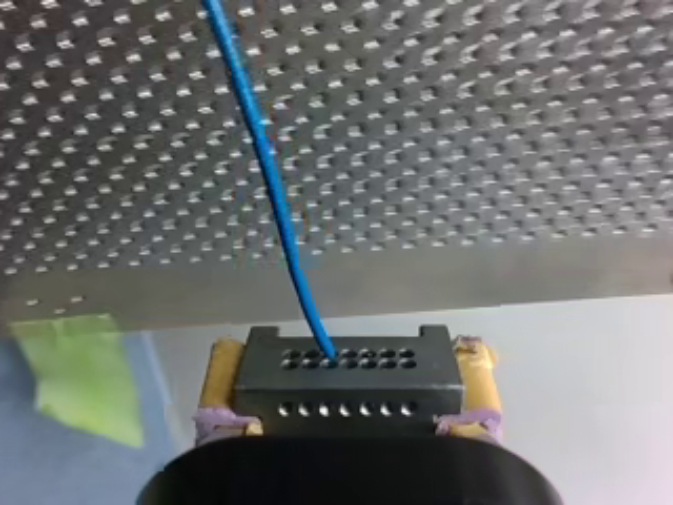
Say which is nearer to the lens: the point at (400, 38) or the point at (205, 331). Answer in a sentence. Between the point at (400, 38) and the point at (205, 331), the one closer to the camera is the point at (400, 38).
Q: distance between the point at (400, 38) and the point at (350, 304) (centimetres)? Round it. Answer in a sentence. The Euclidean distance from the point at (400, 38) to the point at (350, 304) measures 19 centimetres.
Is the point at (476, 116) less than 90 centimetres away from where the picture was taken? Yes.
